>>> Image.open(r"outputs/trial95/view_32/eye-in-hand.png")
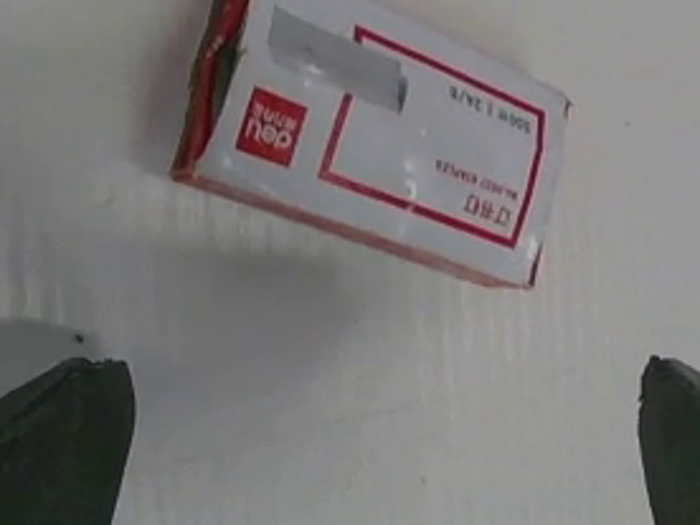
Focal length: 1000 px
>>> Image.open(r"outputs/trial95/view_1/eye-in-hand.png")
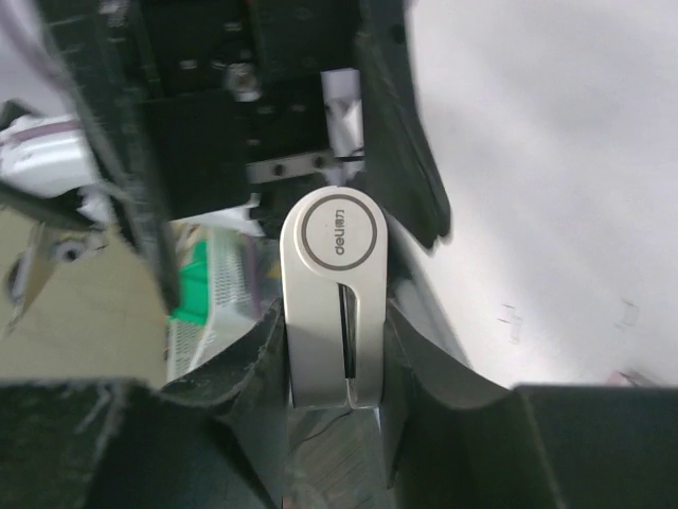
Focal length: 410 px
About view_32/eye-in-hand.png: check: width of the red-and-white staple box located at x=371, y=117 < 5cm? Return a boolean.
True
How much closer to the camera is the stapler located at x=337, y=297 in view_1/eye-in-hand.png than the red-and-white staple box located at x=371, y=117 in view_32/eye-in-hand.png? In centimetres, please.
4.7
